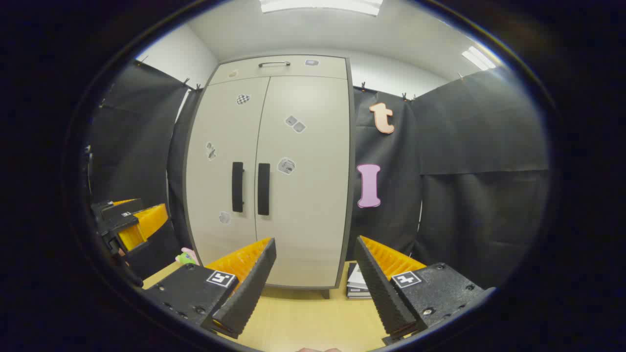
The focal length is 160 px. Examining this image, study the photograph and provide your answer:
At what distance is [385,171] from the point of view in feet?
3.017

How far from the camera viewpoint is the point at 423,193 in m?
0.913

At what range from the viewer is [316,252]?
46.9cm

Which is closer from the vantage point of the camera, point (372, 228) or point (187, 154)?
point (187, 154)

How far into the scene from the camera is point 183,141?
795mm

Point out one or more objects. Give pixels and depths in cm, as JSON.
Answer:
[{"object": "beige double-door shoe cabinet", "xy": [274, 161], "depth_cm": 42.4}, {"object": "small pink-green toy", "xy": [186, 254], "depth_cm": 56.9}]

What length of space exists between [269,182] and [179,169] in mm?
874

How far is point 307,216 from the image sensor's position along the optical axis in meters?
0.450

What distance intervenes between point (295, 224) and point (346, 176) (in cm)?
21.0

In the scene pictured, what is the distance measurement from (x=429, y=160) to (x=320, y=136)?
0.866 m

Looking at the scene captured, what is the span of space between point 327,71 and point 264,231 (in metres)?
0.620

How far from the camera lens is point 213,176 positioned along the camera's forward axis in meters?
0.428

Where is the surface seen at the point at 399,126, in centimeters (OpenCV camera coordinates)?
(61.2, -49.8, 89.3)

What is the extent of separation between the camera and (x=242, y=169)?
419mm

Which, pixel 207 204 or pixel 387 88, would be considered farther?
pixel 387 88

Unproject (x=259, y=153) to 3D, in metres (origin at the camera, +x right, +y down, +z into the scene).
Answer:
(-0.137, -0.120, 0.419)

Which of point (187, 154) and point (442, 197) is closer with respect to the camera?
point (187, 154)

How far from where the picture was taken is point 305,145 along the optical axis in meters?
0.419
